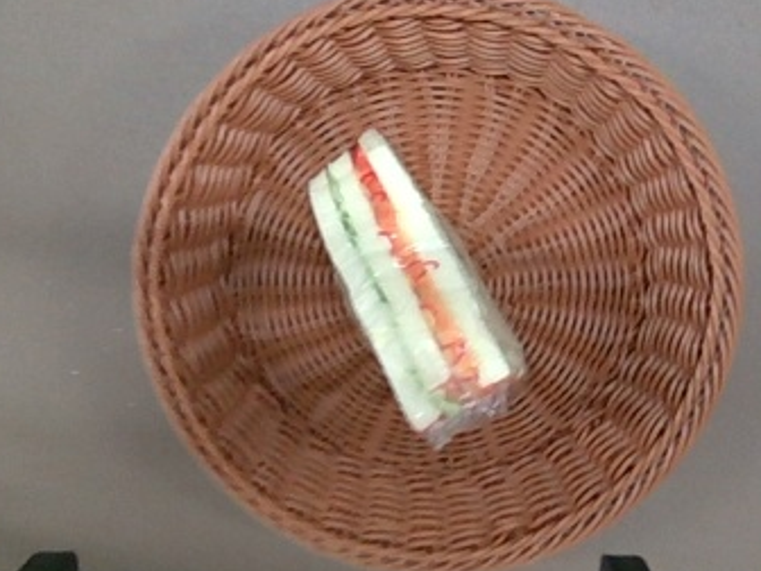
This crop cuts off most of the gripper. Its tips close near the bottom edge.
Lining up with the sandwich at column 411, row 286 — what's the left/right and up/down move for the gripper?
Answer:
1.3 cm to the right; 1.6 cm up
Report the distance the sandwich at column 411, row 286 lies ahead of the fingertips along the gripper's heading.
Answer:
22.1 cm
